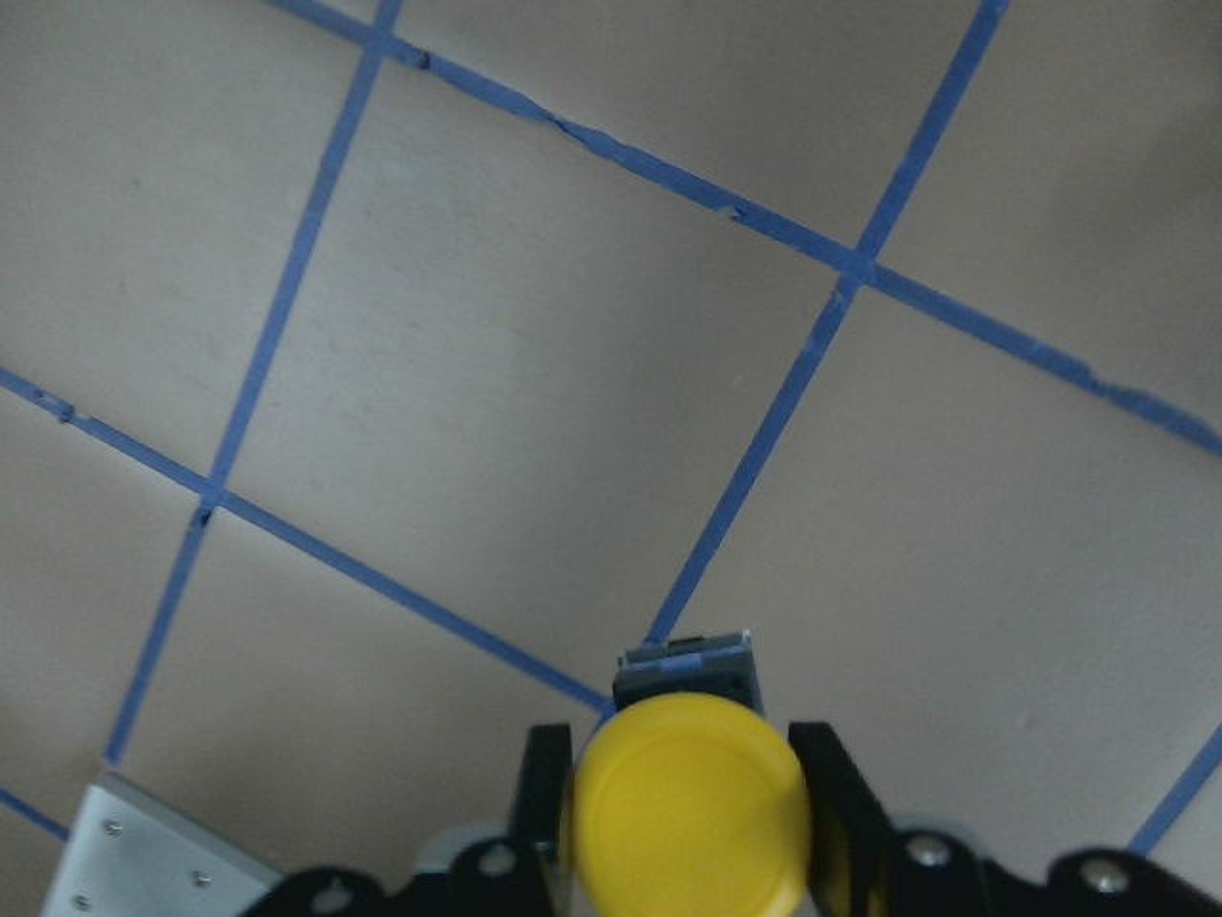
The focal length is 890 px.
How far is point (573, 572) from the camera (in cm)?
43.3
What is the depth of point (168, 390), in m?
0.46
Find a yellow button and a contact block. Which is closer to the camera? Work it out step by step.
Yellow button: pixel (690, 812), depth ≈ 13.9 cm
Contact block: pixel (682, 669), depth ≈ 19.0 cm
Comparison: 13.9 < 19.0
Closer to the camera: yellow button
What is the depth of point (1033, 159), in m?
0.36
